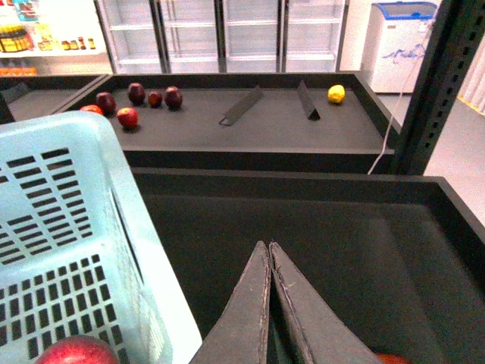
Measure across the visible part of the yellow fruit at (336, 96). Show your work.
Actual span ~ 8.8 cm
Edge pixels: (336, 84), (336, 105)
Span in pixels = 105 - 84 = 21 px
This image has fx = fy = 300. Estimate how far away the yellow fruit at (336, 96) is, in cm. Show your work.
Distance from the camera = focal length * actual span / span in pixels = 300 * 8.8 / 21 = 125.7 cm
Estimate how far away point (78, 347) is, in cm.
27.2
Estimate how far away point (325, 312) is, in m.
0.068
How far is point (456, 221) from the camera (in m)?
0.639
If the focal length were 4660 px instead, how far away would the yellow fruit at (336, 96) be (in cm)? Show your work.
Distance from the camera = focal length * actual span / span in pixels = 4660 * 8.8 / 21 = 1952.8 cm
